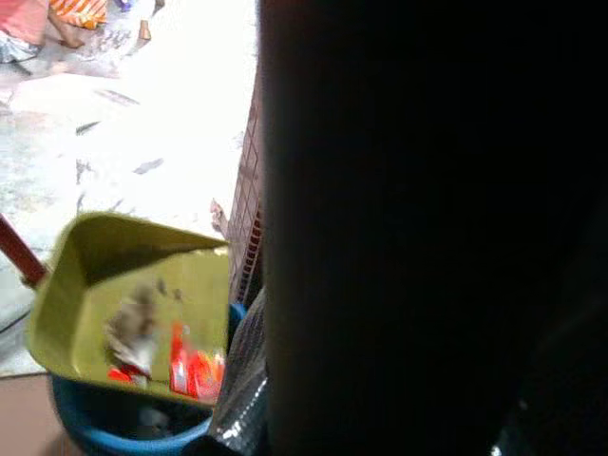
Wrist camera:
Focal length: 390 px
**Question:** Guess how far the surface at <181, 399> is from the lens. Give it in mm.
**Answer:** 493mm.

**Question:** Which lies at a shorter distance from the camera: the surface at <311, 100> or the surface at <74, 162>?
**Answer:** The surface at <311, 100>.

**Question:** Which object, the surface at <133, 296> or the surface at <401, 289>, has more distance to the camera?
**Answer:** The surface at <133, 296>.

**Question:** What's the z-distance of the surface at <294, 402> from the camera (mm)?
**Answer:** 66mm.

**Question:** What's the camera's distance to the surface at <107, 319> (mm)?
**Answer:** 514mm.

